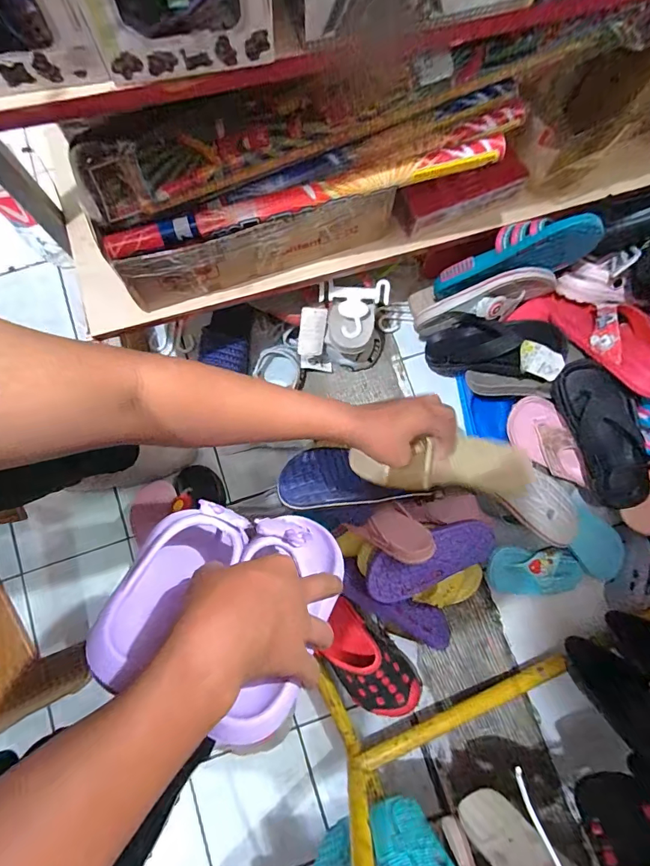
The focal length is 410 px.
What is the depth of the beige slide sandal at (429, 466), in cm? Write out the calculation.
Opposite edges: (349, 456), (533, 470)
Actual size ≈ 24.5 cm
Apparent size = √((533 - 349)² + (470 - 456)²) = 185 px
Depth = focal length × actual size / apparent size = 410 × 24.5 / 185 = 54.3 cm
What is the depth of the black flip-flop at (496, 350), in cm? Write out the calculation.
Opposite edges: (425, 345), (568, 348)
Actual size ≈ 22.6 cm
Apparent size = √((568 - 425)² + (348 - 345)²) = 143 px
Depth = focal length × actual size / apparent size = 410 × 22.6 / 143 = 64.8 cm
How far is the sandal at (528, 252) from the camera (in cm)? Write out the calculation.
Opposite edges: (434, 280), (603, 237)
Actual size ≈ 26.2 cm
Apparent size = √((603 - 434)² + (280 - 237)²) = 174 px
Depth = focal length × actual size / apparent size = 410 × 26.2 / 174 = 61.7 cm
